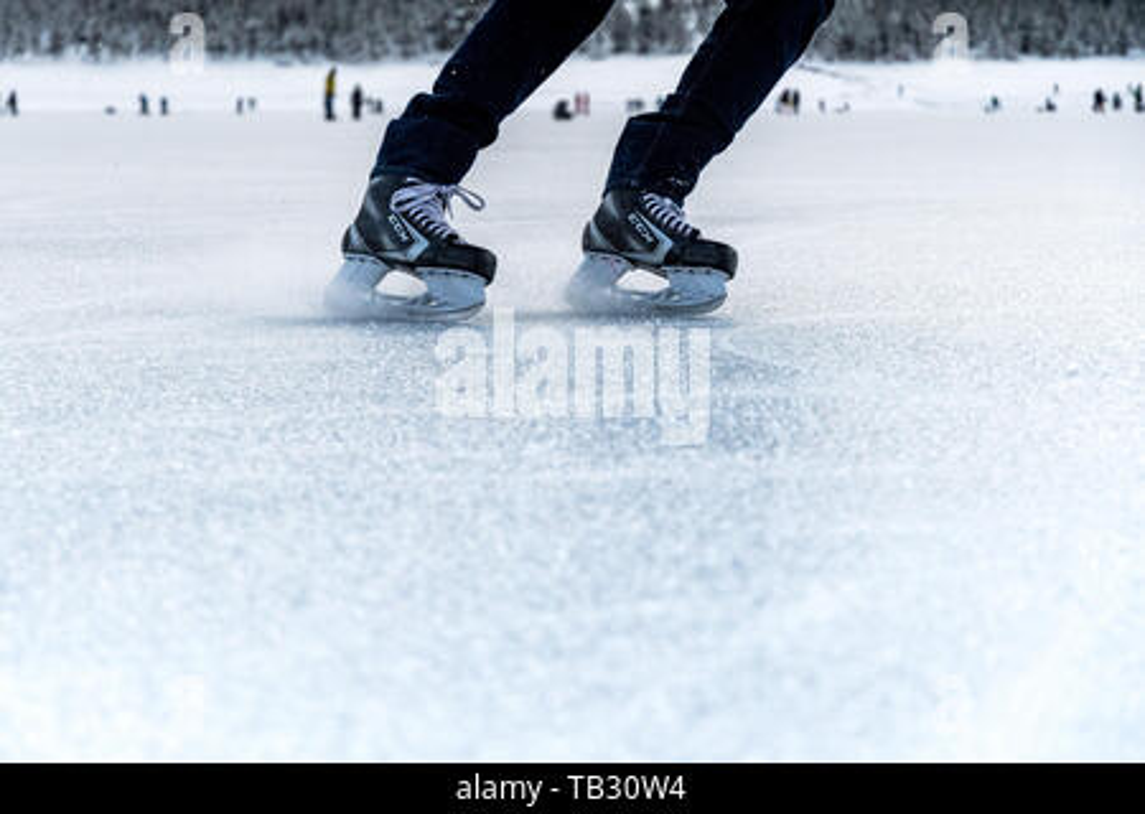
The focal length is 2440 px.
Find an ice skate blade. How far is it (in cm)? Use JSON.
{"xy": [418, 309], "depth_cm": 408.9}
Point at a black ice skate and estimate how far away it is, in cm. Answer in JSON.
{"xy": [410, 253], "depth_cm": 408.6}
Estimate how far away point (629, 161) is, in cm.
425.1
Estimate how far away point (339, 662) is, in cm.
242.1
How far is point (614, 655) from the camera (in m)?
2.437
